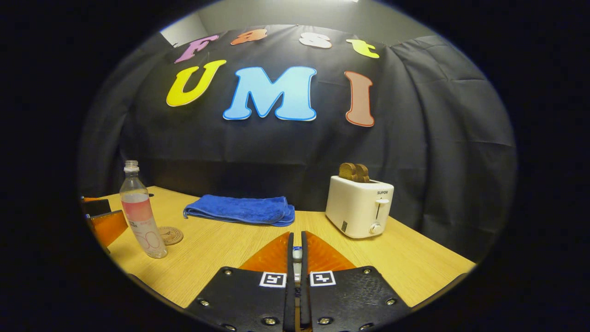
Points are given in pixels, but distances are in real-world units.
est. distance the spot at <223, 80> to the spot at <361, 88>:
61.6 cm
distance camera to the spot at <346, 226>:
32.9 cm
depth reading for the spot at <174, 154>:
47.8 cm
